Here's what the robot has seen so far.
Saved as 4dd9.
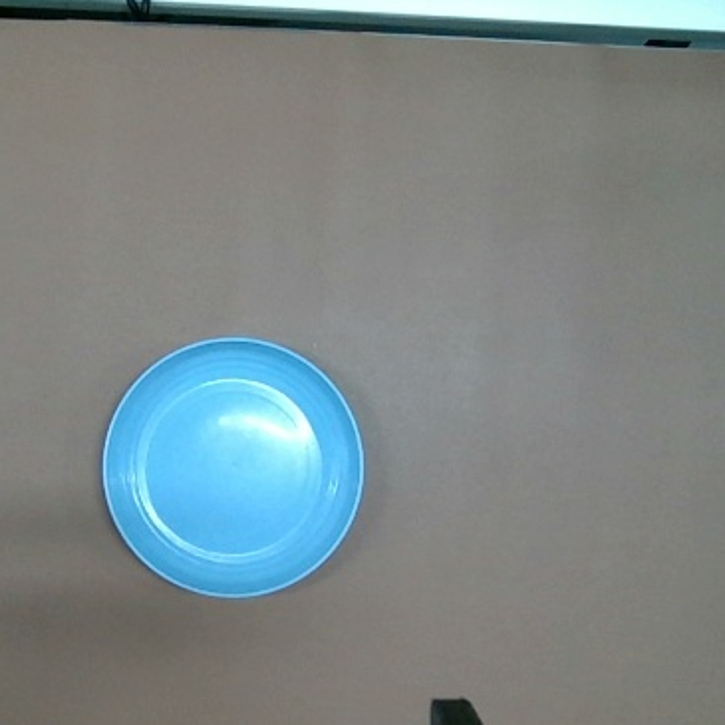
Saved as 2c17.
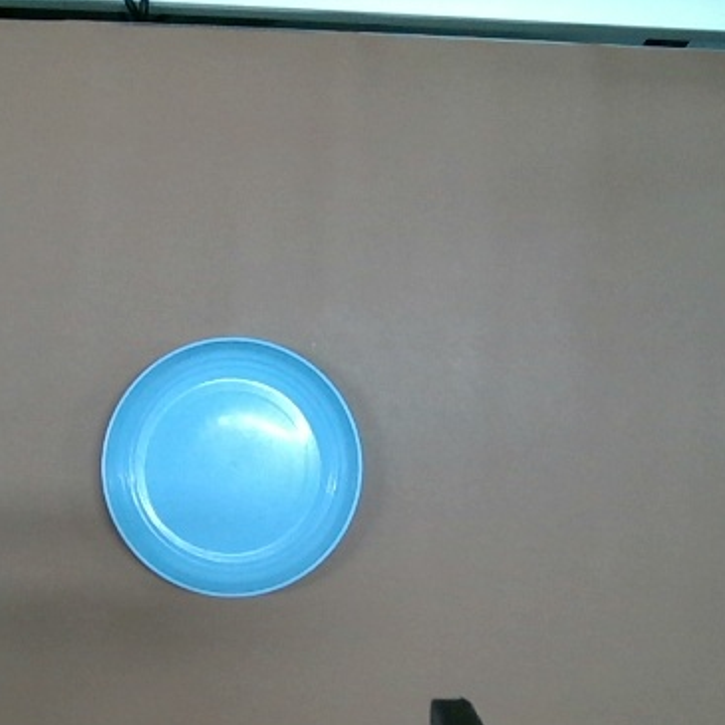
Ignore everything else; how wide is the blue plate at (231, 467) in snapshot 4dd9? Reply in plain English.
That'd be about 7.8 in.
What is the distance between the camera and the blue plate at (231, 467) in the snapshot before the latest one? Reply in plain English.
Maybe 23.7 in.
